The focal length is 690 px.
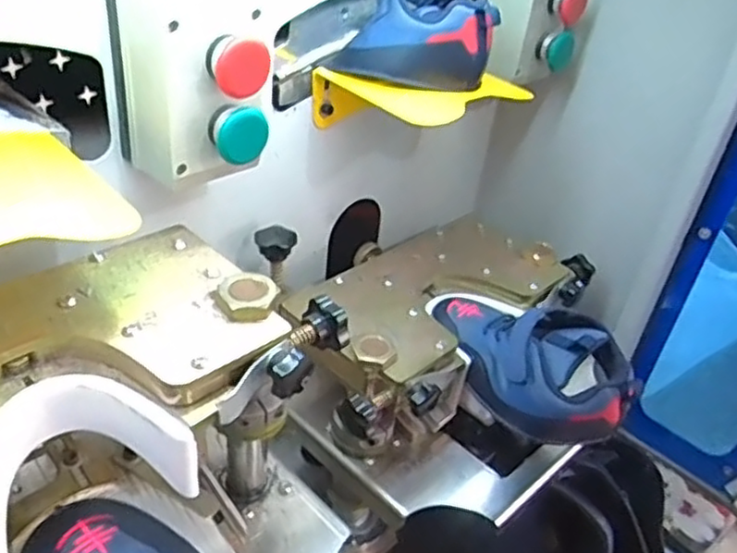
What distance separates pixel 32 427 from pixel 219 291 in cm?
12.6

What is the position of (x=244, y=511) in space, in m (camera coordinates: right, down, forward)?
(-0.090, 0.171, 0.497)

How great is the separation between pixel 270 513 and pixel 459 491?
6.96 inches

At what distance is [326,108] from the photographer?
609mm

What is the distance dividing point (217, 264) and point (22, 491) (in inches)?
7.69

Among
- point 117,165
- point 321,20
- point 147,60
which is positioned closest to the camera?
point 147,60

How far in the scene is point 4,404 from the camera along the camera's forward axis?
0.362m

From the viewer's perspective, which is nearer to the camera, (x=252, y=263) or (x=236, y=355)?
(x=236, y=355)

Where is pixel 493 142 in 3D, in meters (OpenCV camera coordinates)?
(0.148, -0.159, 0.820)

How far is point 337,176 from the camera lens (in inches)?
26.48

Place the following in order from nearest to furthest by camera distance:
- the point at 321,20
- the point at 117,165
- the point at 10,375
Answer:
the point at 10,375 < the point at 117,165 < the point at 321,20

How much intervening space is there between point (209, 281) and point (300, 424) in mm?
243

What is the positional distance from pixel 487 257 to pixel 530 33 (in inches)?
8.90

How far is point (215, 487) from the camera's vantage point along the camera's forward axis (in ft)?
1.569

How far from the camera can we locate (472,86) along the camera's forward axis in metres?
0.577

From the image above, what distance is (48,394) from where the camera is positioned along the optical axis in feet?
1.227

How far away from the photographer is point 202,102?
42.8cm

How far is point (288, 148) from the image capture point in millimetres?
602

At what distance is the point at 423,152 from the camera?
75.7 centimetres

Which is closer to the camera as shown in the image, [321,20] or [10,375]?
[10,375]

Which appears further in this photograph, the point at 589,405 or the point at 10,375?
the point at 589,405

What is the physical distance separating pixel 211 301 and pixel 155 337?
0.044 m

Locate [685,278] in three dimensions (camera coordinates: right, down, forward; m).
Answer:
(0.352, 0.003, 0.773)
